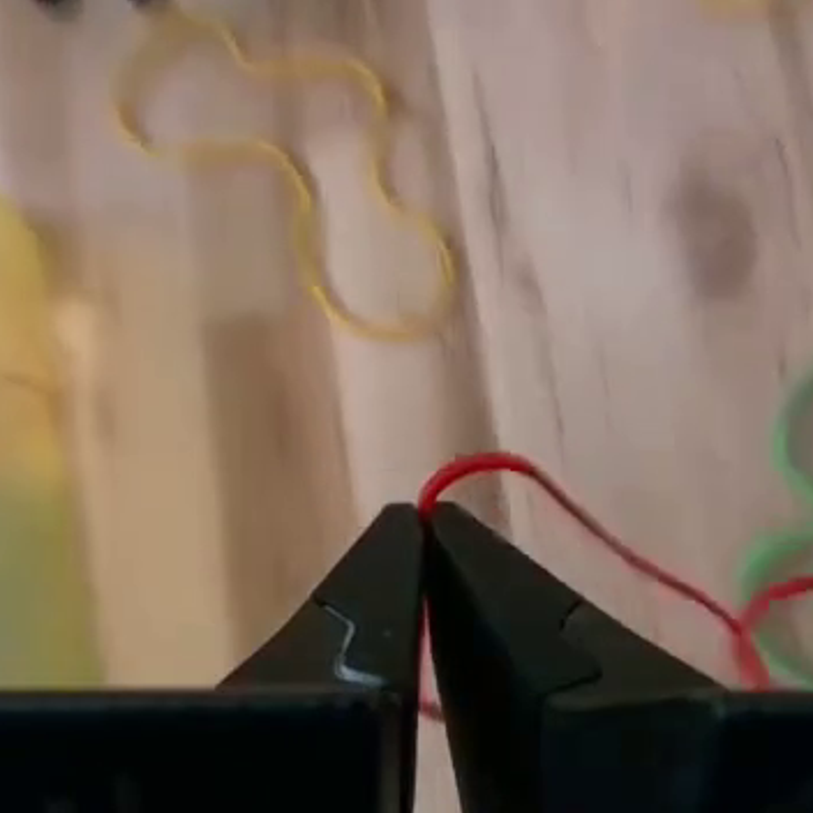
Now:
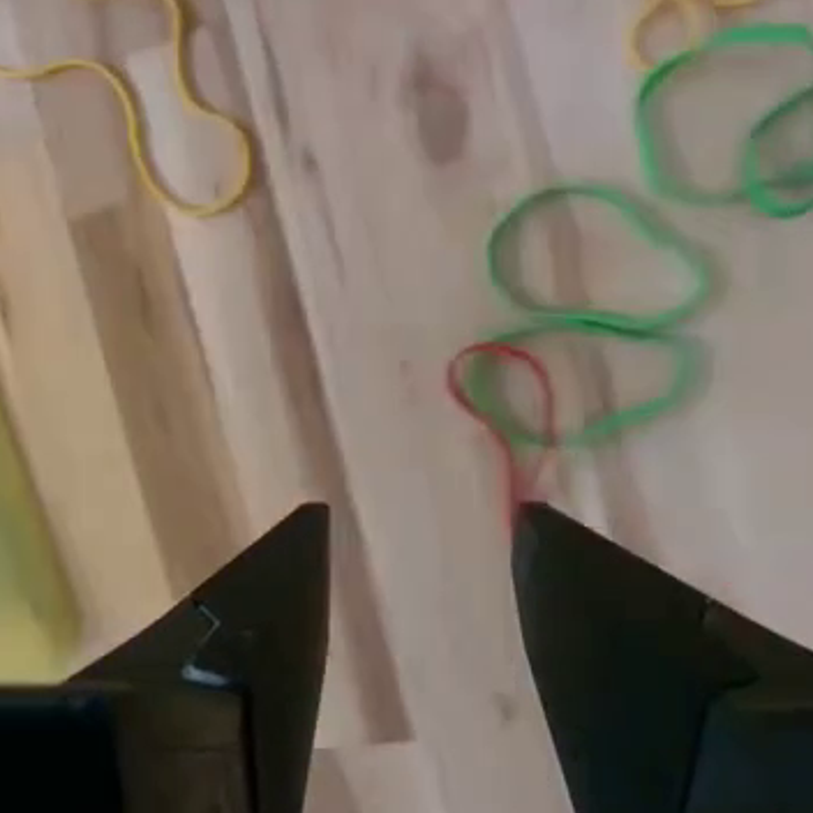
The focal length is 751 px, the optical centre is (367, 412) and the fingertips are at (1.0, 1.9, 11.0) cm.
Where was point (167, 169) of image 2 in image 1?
[338, 274]
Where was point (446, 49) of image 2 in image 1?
[731, 155]
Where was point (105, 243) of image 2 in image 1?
[245, 354]
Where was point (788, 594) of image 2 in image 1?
out of view
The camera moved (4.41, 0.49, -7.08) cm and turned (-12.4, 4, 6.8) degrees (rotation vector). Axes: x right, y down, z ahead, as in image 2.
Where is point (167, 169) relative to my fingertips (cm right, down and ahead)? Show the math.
Same point in image 1: (338, 274)
Lens distortion: small
Corrected for the turn = (338, 274) rotated by (12.4, -4, -6.8) degrees = (254, 103)
Disparity in x = 254 - 167 = 87 px
Pixels from centre = 254 - 367 = -113 px
Depth = (focal length * move right - pixels from centre * move ahead) / disparity = (751 * 4.41 - (-113) * (-7.08)) / 87 = (3311.91 - 800.04) / 87 = 2511.87 / 87 = 28.9 cm
Right of the camera = (x - centre x) * depth / focal length = (167 - 367) * 28.9 / 751 = -7.7 cm
Down from the camera = (y - centre y) * depth / focal length = (169 - 412) * 28.9 / 751 = -9.4 cm
Offset = (right, down, depth) - fingertips = (-7.7, -9.4, 28.9) - (1.0, 1.9, 11.0) = (-8.7, -11.3, 17.9) cm
Would closing now pinch that exact spot? no
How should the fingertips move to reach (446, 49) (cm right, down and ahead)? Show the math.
Same point in image 1: (731, 155)
Lens distortion: small
Corrected for the turn = (731, 155) rotated by (12.4, -4, -6.8) degrees = (659, -76)
Disparity in x = 659 - 446 = 213 px
Pixels from centre = 659 - 367 = 292 px
Depth = (focal length * move right - pixels from centre * move ahead) / disparity = (751 * 4.41 - 292 * (-7.08)) / 213 = (3311.91 - (-2067.36)) / 213 = 5379.27 / 213 = 25.3 cm
Right of the camera = (x - centre x) * depth / focal length = (446 - 367) * 25.3 / 751 = 2.7 cm
Down from the camera = (y - centre y) * depth / focal length = (49 - 412) * 25.3 / 751 = -12.2 cm
Offset = (right, down, depth) - fingertips = (2.7, -12.2, 25.3) - (1.0, 1.9, 11.0) = (1.7, -14.1, 14.3) cm
Would closing now pinch that exact spot? no
